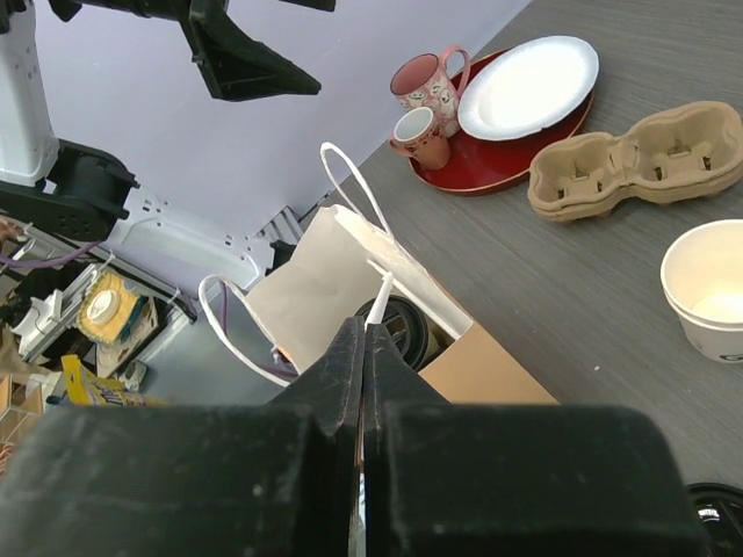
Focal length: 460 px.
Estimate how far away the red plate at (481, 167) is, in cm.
68.7
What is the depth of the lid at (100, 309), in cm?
110.2
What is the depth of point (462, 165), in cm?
72.2
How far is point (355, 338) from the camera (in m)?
0.12
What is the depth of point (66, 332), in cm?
136.6
